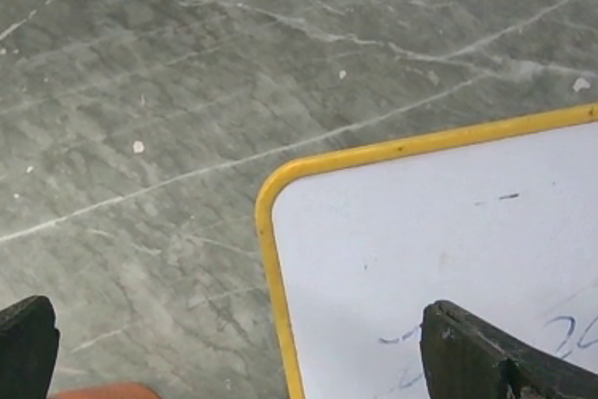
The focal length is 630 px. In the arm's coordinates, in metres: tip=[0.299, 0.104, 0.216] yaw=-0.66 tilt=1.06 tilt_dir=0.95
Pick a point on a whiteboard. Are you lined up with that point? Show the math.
Whiteboard: pixel (594, 228)
Spot straight below the gripper: (271, 323)
Error right in the picture ≈ 0.126 m
Error up in the picture ≈ 0.037 m
Picture right, in the arm's axes = (cos(yaw), sin(yaw)) = (cos(-0.66), sin(-0.66)) = (0.790, -0.613)
Picture up, in the arm's axes = (-sin(yaw), cos(yaw)) = (0.613, 0.790)
Move = error right × picture right + error up × picture up = 0.126 × (0.790, -0.613) + 0.037 × (0.613, 0.790) = (0.122, -0.048) m
Target = tip + move = (0.299, 0.104) + (0.122, -0.048) = (0.421, 0.056) m
Length of the move = √(0.122² + (-0.048)²) = 0.131 m
Lined up (within 0.02 m)? 0.131 ≥ 0.02, so no
